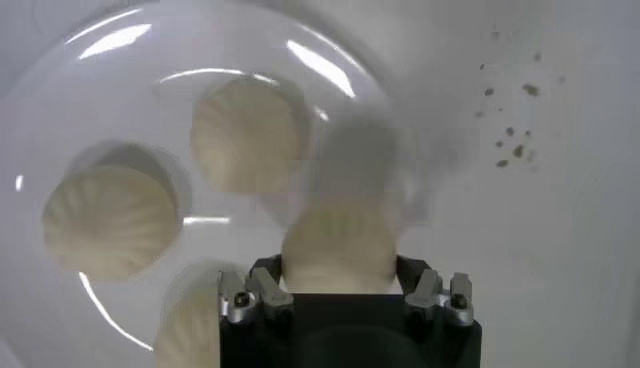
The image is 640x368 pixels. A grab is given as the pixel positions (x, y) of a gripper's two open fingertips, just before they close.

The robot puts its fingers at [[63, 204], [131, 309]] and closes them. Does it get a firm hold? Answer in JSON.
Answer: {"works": false, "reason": "finger_hits_object"}

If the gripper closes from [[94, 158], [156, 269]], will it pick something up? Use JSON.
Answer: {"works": true}

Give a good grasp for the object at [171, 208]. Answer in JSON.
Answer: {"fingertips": [[89, 160], [149, 272]]}

